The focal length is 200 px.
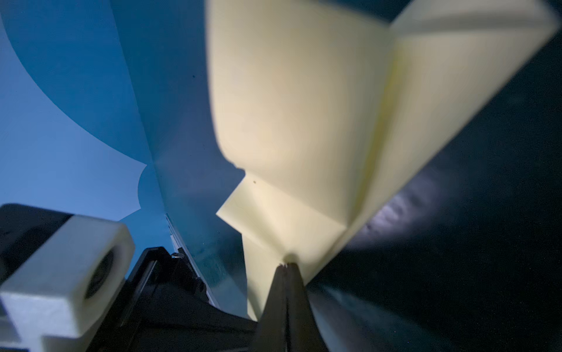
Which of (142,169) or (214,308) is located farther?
(142,169)

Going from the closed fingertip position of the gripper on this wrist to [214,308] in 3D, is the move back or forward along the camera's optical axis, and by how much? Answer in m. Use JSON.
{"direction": "forward", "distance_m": 0.027}

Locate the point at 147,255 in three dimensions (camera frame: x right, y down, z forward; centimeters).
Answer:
(-10.4, 6.7, 15.3)

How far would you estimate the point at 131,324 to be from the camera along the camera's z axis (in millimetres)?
108

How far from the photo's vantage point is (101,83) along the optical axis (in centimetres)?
52.4

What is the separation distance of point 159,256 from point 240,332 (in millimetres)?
92

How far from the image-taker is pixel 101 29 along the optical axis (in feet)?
1.666

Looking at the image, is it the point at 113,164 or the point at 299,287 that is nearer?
the point at 299,287

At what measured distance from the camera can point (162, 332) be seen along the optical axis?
0.359 feet

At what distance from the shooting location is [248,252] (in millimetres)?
126

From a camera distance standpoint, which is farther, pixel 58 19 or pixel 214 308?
pixel 58 19

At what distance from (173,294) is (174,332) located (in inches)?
0.73

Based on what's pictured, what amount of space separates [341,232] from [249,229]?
0.188 feet

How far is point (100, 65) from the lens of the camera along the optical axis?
518 mm

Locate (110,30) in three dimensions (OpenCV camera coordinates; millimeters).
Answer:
(-451, -326, 517)

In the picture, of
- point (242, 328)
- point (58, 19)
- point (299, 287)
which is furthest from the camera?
point (58, 19)

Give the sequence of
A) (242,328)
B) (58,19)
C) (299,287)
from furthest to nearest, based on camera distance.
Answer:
(58,19) > (242,328) > (299,287)

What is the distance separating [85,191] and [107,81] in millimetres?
285

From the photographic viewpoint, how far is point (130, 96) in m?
0.560

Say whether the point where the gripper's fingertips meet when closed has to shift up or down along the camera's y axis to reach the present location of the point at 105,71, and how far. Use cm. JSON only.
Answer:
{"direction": "up", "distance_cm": 28.0}

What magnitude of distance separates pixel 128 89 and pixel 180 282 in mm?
594

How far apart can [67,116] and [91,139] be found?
67 millimetres

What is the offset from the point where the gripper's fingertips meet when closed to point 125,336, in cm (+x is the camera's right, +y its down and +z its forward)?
(-8.1, 3.5, 0.9)

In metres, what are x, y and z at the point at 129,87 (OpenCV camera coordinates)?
(-0.431, -0.201, 0.556)

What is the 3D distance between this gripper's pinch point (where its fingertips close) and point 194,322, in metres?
0.064

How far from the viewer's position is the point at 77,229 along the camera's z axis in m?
0.075

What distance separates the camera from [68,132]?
1.647ft
